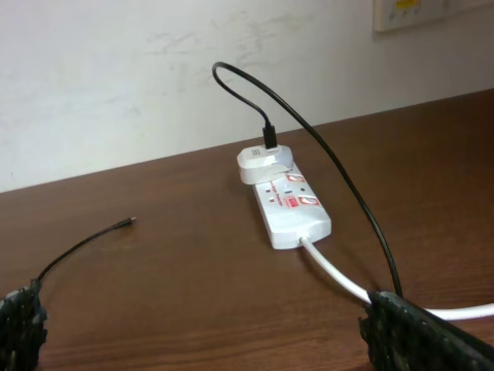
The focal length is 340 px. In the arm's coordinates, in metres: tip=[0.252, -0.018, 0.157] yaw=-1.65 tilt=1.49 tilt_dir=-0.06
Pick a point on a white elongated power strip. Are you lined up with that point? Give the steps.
White elongated power strip: at (295, 216)
Going straight down, the gripper lands: below the image
Offset right in the image ≈ 0.064 m
Offset up in the image ≈ 0.228 m
Image right, in the arm's axes = (cos(yaw), sin(yaw)) = (cos(-1.65), sin(-1.65)) = (-0.079, -0.997)
Image up, in the arm's axes = (-sin(yaw), cos(yaw)) = (0.997, -0.079)
Move = offset right × image right + offset up × image up = 0.064 × (-0.079, -0.997) + 0.228 × (0.997, -0.079) = (0.222, -0.082) m
Goal = tip + move = (0.252, -0.018) + (0.222, -0.082) = (0.474, -0.100) m
Length of the move = √(0.222² + (-0.082)²) = 0.237 m
Lined up (within 0.02 m)? 0.237 ≥ 0.02, so no
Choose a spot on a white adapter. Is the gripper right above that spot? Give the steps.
White adapter: at (263, 163)
Going straight down, the gripper lands: below the image
Offset right in the image ≈ 0.045 m
Offset up in the image ≈ 0.313 m
Image right, in the arm's axes = (cos(yaw), sin(yaw)) = (cos(-1.65), sin(-1.65)) = (-0.079, -0.997)
Image up, in the arm's axes = (-sin(yaw), cos(yaw)) = (0.997, -0.079)
Move = offset right × image right + offset up × image up = 0.045 × (-0.079, -0.997) + 0.313 × (0.997, -0.079) = (0.309, -0.070) m
Goal = tip + move = (0.252, -0.018) + (0.309, -0.070) = (0.561, -0.088) m
Length of the move = √(0.309² + (-0.070)²) = 0.317 m
Lined up (within 0.02 m)? 0.317 ≥ 0.02, so no
